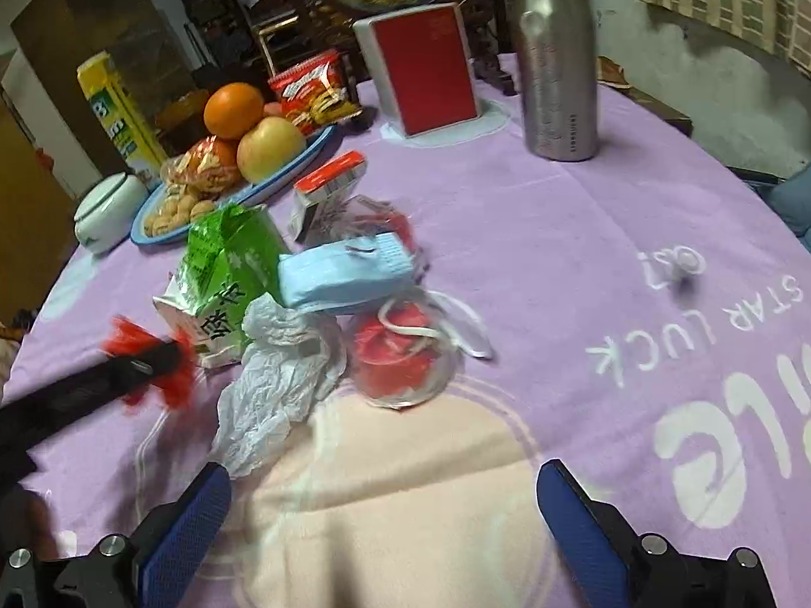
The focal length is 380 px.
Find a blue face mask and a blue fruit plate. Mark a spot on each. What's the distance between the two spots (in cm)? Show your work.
Blue face mask: pixel (347, 276), depth ≈ 17.2 cm
Blue fruit plate: pixel (251, 194), depth ≈ 34.1 cm
Difference across the image ≈ 17.2 cm
Depth difference = 34.1 − 17.2 = 16.9 cm
Total distance = √(difference across the image² + depth difference²) = √(17.2² + 16.9²) = 24.1 cm
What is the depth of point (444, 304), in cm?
22.2
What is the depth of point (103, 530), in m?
0.19
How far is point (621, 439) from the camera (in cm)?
14.9
